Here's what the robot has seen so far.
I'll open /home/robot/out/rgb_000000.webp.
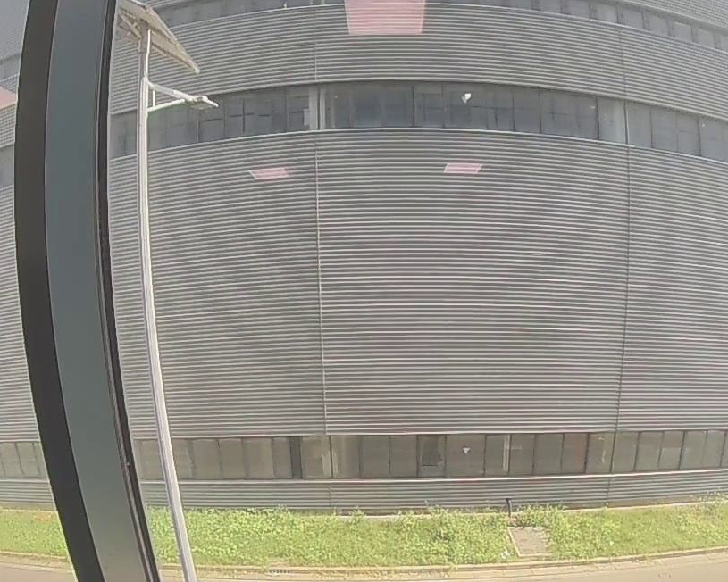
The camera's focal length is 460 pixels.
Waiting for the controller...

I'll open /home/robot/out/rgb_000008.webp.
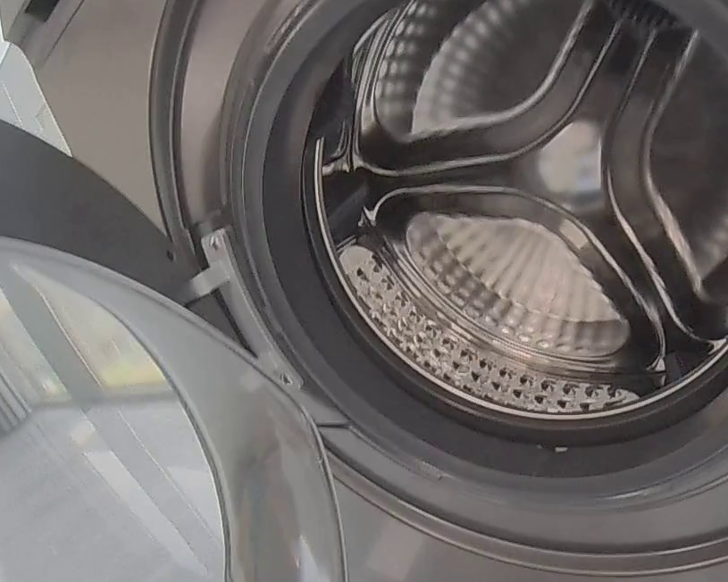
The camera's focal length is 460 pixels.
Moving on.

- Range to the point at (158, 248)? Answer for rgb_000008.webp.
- 314 mm
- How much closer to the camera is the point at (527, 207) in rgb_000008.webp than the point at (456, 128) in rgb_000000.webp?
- 303 mm
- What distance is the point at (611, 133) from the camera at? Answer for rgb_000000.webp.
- 792 mm
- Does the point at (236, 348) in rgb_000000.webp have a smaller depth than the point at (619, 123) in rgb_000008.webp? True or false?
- false
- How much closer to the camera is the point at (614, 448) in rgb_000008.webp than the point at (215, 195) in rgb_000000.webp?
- 559 mm
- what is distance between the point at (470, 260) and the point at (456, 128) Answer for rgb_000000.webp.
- 227 mm
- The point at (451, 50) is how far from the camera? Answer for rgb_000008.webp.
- 498 mm
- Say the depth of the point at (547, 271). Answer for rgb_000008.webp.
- 506 mm
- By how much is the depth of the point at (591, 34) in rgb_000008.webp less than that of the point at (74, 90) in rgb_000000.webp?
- 337 mm
